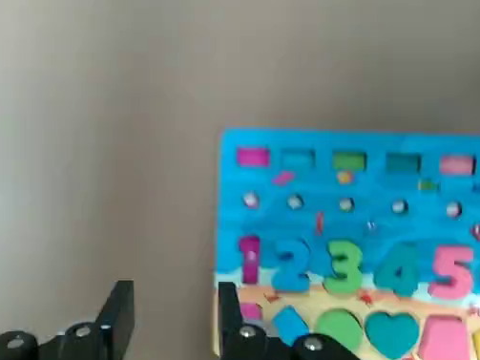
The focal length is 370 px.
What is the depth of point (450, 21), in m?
0.265
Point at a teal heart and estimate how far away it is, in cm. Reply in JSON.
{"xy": [392, 335], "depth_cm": 27.5}
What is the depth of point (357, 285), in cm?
27.4
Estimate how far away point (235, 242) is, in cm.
28.5
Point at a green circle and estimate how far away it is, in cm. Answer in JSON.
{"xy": [340, 329], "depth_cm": 27.9}
